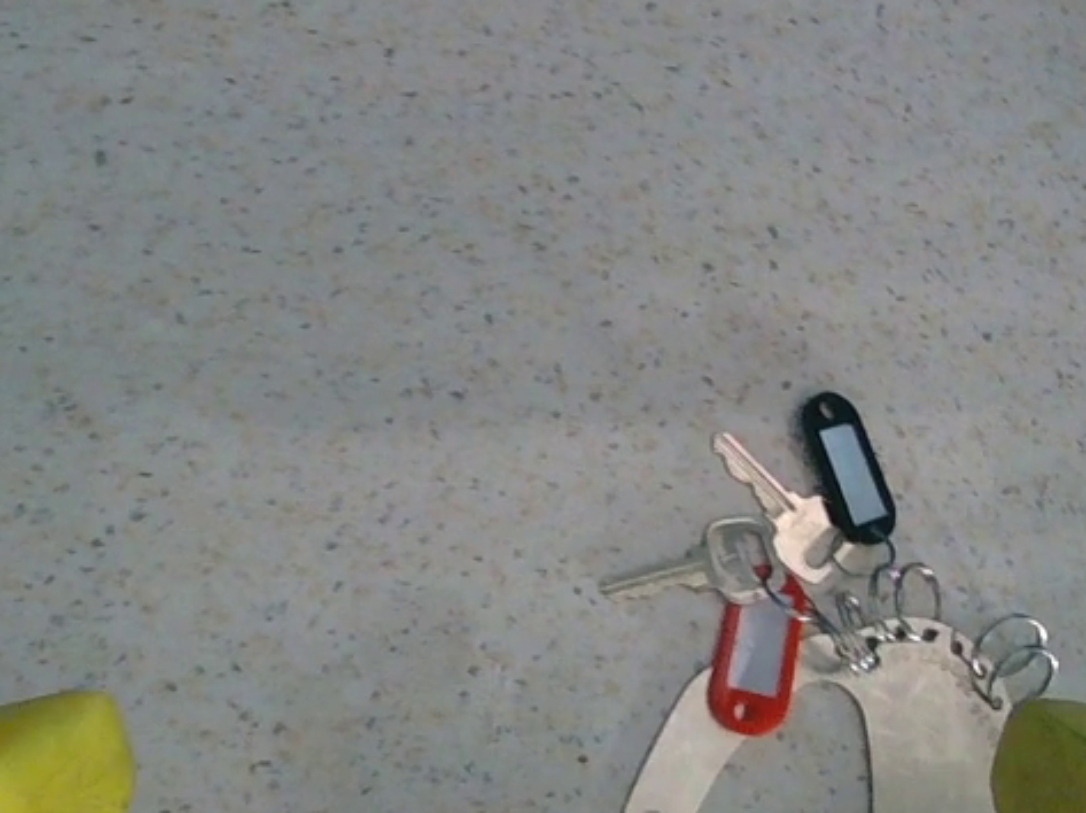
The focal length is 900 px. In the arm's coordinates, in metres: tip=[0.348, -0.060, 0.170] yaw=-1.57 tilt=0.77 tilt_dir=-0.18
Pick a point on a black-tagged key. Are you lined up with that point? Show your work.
Black-tagged key: at (859, 506)
Where the gripper would land if lowered vertically: (462, 699)
Offset right in the picture ≈ 0.118 m
Offset up in the picture ≈ 0.056 m
Picture right, in the arm's axes = (cos(yaw), sin(yaw)) = (cos(-1.57), sin(-1.57)) = (0.001, -1.000)
Picture up, in the arm's axes = (-sin(yaw), cos(yaw)) = (1.000, 0.001)
Move = offset right × picture right + offset up × picture up = 0.118 × (0.001, -1.000) + 0.056 × (1.000, 0.001) = (0.056, -0.118) m
Goal = tip + move = (0.348, -0.060) + (0.056, -0.118) = (0.404, -0.178) m
Length of the move = √(0.056² + (-0.118)²) = 0.131 m
Lined up (within 0.02 m)? 0.131 ≥ 0.02, so no
